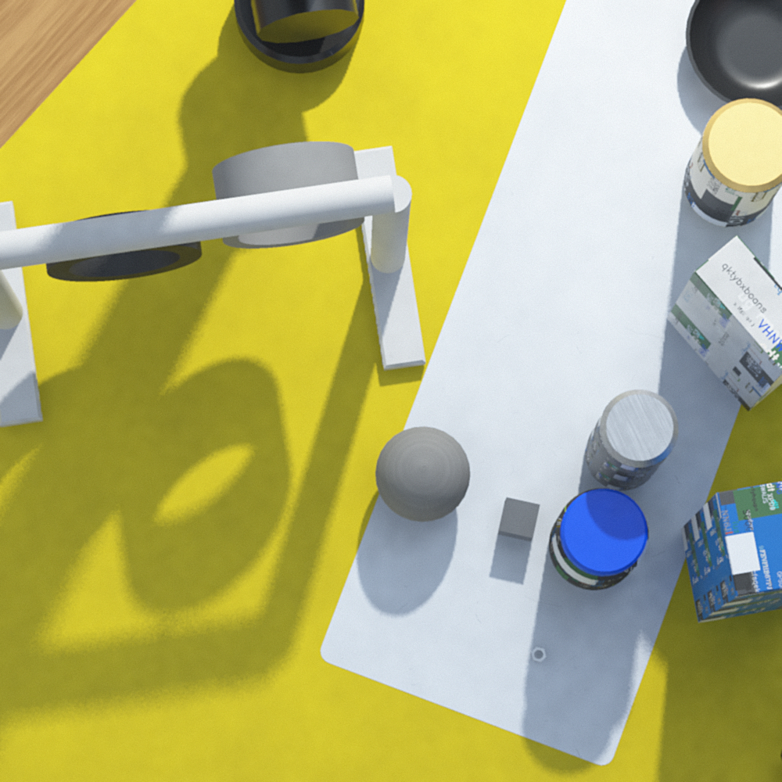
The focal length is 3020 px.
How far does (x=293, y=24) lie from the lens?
208.7 cm

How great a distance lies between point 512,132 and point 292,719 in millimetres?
452

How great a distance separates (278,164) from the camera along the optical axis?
198.3cm

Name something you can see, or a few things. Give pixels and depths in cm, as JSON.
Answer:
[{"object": "jar", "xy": [598, 539], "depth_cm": 204.5}]

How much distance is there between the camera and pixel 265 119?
86.10 inches

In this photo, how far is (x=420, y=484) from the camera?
2.08m

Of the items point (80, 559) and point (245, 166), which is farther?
point (80, 559)

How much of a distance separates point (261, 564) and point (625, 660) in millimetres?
266

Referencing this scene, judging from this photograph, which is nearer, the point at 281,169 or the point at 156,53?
the point at 281,169

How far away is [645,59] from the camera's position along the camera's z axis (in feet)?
7.21

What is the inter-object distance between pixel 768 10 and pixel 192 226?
1.667 feet

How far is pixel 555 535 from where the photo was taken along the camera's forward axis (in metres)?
2.07

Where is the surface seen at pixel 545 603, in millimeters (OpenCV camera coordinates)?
(109, 150, 2135)

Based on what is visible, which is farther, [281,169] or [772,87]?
[772,87]

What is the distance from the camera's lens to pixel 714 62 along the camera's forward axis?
7.190ft

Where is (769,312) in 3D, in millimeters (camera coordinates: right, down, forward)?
(250, -52, 1993)

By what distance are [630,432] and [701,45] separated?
0.33m

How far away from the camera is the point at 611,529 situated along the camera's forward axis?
2046 millimetres
